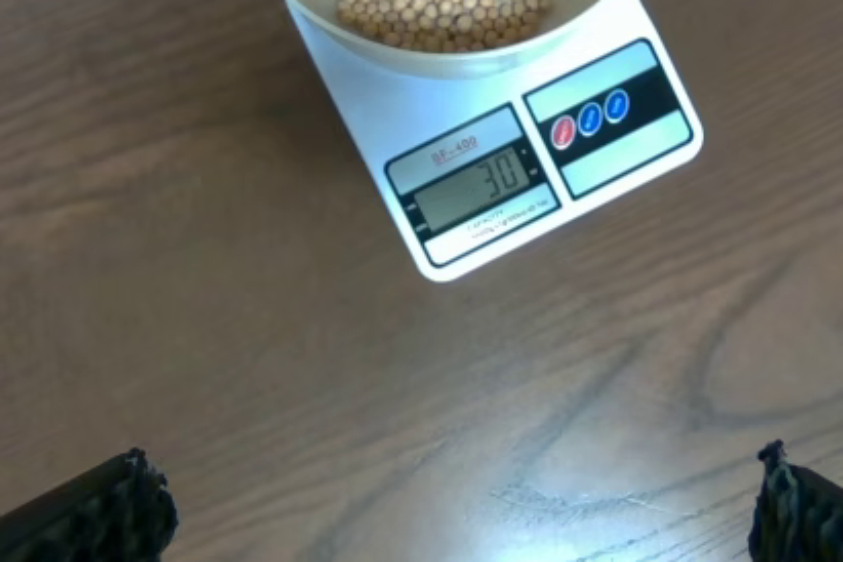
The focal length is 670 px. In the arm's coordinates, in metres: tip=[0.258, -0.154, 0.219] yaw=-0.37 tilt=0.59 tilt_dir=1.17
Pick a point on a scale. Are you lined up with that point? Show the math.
Scale: pixel (513, 175)
Going straight down, the gripper lands at: (455, 401)
Error right in the picture: about 0.026 m
Error up in the picture: about 0.105 m
Picture right, in the arm's axes = (cos(yaw), sin(yaw)) = (cos(-0.37), sin(-0.37)) = (0.932, -0.362)
Picture up, in the arm's axes = (-sin(yaw), cos(yaw)) = (0.362, 0.932)
Move = error right * picture right + error up * picture up = 0.026 * (0.932, -0.362) + 0.105 * (0.362, 0.932) = (0.062, 0.088) m
Goal = tip + move = (0.258, -0.154) + (0.062, 0.088) = (0.320, -0.066) m
Length of the move = sqrt(0.062^2 + 0.088^2) = 0.108 m
Lined up (within 0.02 m)? 0.108 >= 0.02, so no
